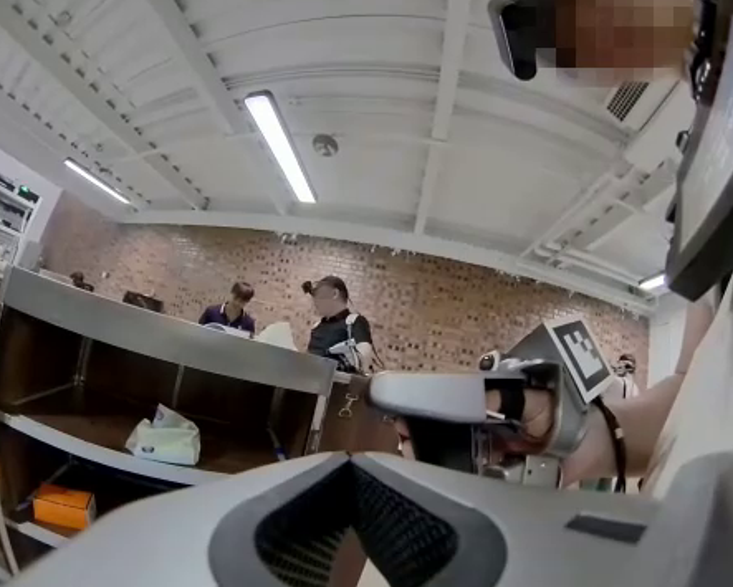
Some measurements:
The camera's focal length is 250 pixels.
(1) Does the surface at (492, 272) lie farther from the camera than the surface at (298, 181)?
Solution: yes
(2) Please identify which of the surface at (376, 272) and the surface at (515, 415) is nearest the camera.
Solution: the surface at (515, 415)
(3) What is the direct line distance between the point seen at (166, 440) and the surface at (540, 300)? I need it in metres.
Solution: around 3.43 metres
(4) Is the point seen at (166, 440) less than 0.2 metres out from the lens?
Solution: no
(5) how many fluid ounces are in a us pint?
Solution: there are 16 us fluid ounces in a us pint.
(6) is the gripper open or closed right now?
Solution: looks closed, the tips are touching
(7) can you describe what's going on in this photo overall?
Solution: it's a wide, tilted view of an indoor space with a white beamed ceiling, long lights and a brick wall at the back. a couple of people are behind a counter with open shelves, and grey gripper parts fill the bottom of the view. on the right there's someone's arm and a device with a black and white square marker on it.
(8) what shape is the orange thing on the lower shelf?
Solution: it's a rectangular box shape.
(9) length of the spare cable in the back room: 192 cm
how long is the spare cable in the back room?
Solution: 192 cm
